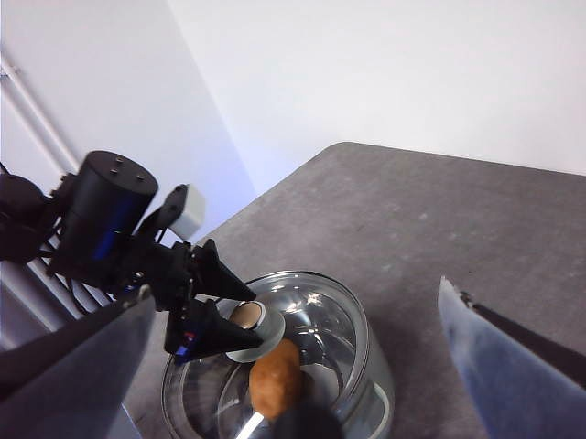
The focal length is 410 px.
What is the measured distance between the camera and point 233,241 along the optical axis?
90.1 centimetres

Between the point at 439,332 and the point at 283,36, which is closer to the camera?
the point at 439,332

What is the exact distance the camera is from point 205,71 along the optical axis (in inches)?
58.09

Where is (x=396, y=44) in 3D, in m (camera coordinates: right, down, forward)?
(0.192, -0.350, 0.832)

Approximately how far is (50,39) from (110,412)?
1.365m

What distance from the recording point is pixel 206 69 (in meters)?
1.465

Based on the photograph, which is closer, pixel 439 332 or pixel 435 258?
pixel 439 332

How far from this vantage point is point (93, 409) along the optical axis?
0.317 feet

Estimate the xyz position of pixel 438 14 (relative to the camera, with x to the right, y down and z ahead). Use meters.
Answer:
(0.243, -0.360, 0.731)

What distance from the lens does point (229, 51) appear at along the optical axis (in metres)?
1.289

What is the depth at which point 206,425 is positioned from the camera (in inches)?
18.75

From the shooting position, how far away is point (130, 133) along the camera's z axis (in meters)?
1.388

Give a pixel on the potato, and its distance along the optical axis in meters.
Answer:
[276,382], 0.458 meters

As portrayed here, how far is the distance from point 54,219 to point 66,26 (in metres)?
1.102

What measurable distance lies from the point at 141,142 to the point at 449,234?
1.110m

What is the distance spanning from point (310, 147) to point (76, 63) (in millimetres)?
736

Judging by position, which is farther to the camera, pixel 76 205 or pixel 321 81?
pixel 321 81

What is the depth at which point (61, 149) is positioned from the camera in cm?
125.7
